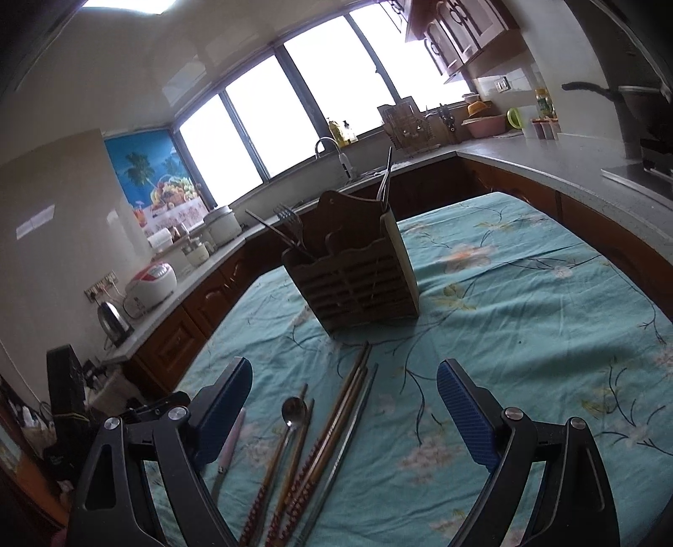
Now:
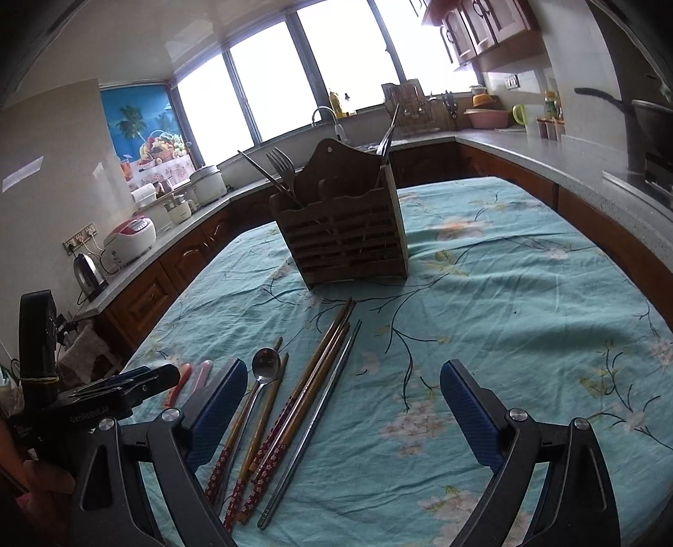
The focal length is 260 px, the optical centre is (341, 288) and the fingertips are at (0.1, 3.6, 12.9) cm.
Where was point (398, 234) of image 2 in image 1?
[405, 278]
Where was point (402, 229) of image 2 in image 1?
[410, 270]
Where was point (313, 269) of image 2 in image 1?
[331, 316]
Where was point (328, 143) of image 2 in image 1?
[330, 195]
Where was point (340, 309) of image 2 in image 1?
[358, 353]
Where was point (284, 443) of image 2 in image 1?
[314, 479]
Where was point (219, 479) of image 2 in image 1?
[258, 512]
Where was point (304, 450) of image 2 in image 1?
[332, 484]
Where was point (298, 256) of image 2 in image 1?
[314, 306]
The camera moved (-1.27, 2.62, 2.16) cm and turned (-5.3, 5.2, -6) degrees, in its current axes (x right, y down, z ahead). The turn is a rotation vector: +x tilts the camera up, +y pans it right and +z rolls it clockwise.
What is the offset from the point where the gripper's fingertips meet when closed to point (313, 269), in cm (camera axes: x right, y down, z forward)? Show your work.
In image 1: (331, 316)
Lens distortion: small
Corrected for the turn = (331, 316) rotated by (5.3, -5.2, 6) degrees = (306, 290)
Disparity in y = 290 − 269 = 21 px
Pixels from centre = 290 − 288 = 2 px
Depth = (focal length × move down − pixels from centre × move ahead) / disparity = (260 × 2.62 − 2 × 2.16) / 21 = (681.2 − 4.32) / 21 = 676.88 / 21 = 32.2 cm
Right of the camera = (x − centre x) × depth / focal length = (313 − 341) × 32.2 / 260 = -3.5 cm
Down from the camera = (y − centre y) × depth / focal length = (269 − 288) × 32.2 / 260 = -2.4 cm
From the fingertips = (right, down, depth) − fingertips = (-3.5, -2.4, 32.2) − (0.1, 3.6, 12.9) = (-3.6, -6.0, 19.3) cm
Between the fingers? no
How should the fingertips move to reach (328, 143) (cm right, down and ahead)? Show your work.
In image 1: (330, 195)
Lens distortion: too large to triangulate
Estimated depth ≈ 28.2 cm
Right of the camera ≈ -1.6 cm
Down from the camera ≈ -17.7 cm
From the fingertips = (right, down, depth) − fingertips = (-1.6, -17.7, 28.2) − (0.1, 3.6, 12.9) = (-1.7, -21.3, 15.3) cm
Between the fingers? no
